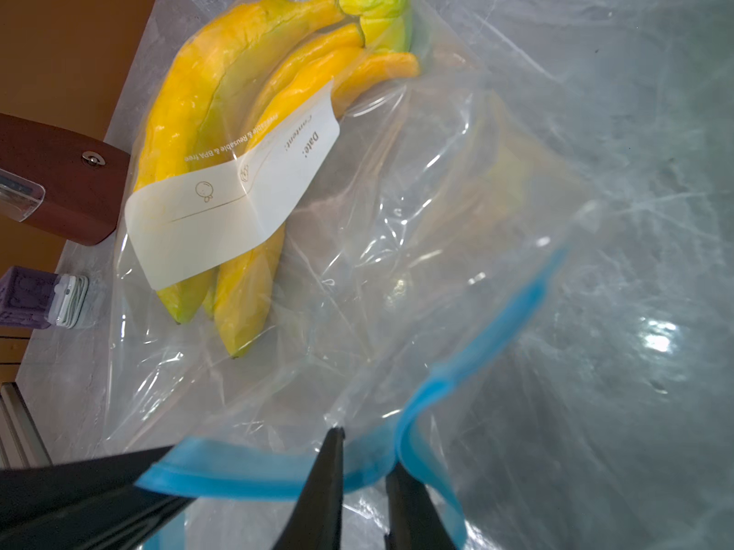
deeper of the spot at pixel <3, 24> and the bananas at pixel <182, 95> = spot at pixel <3, 24>
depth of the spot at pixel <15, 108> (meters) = 0.428
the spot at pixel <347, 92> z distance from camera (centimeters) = 17.3
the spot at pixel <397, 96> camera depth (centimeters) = 17.7
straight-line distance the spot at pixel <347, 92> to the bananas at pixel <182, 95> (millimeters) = 100
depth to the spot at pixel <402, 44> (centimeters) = 17.4
